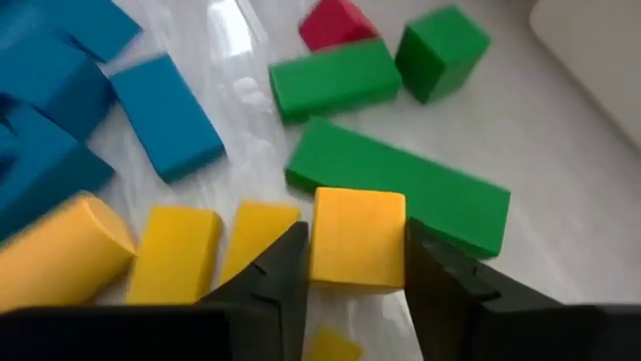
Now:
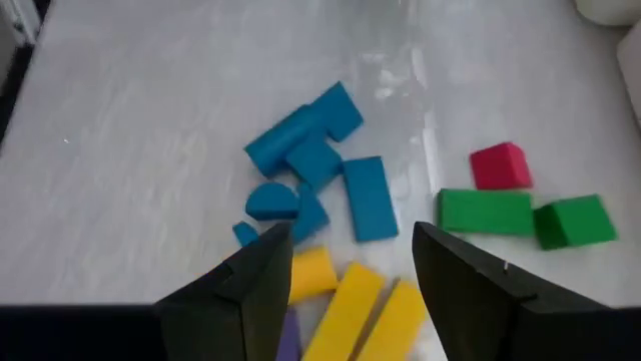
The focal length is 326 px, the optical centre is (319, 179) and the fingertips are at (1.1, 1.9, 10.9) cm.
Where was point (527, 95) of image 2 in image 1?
out of view
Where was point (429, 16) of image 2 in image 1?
out of view
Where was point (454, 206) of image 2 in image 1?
[289, 80]
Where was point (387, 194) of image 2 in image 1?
[189, 97]
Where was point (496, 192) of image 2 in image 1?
[337, 48]
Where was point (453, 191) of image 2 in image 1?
[281, 64]
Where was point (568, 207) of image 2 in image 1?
[428, 26]
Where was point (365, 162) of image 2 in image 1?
[146, 69]
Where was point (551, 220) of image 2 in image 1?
[415, 50]
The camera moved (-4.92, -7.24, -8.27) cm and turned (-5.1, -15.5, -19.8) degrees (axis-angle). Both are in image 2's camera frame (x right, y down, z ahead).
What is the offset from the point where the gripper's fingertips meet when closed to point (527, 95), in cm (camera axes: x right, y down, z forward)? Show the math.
In image 1: out of view, so can't triangulate
Estimated depth ≈ 26.3 cm
Right of the camera ≈ 17.0 cm
Down from the camera ≈ -6.9 cm
Offset = (right, down, depth) - fingertips = (17.0, -6.9, 26.3) - (1.1, 1.9, 10.9) = (15.9, -8.8, 15.4) cm
Between the fingers? no
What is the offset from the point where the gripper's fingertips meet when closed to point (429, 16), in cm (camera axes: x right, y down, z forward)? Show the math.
In image 1: out of view, so can't triangulate
Estimated depth ≈ 29.7 cm
Right of the camera ≈ 10.1 cm
Down from the camera ≈ -15.0 cm
Offset = (right, down, depth) - fingertips = (10.1, -15.0, 29.7) - (1.1, 1.9, 10.9) = (9.0, -16.9, 18.8) cm
Between the fingers? no
